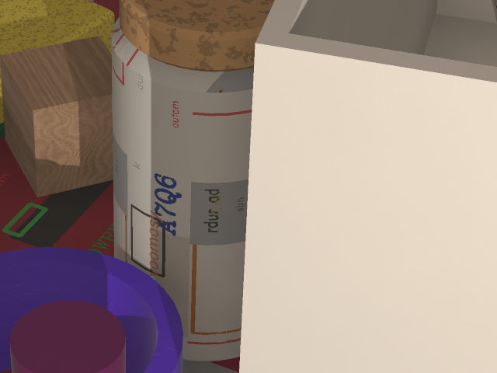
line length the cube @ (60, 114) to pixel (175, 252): 4.7 inches
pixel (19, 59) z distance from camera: 27.2 inches
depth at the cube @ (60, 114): 26.3 inches
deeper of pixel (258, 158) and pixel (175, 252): pixel (175, 252)
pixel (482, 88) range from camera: 14.5 inches
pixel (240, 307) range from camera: 23.2 inches
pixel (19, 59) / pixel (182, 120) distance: 6.7 inches
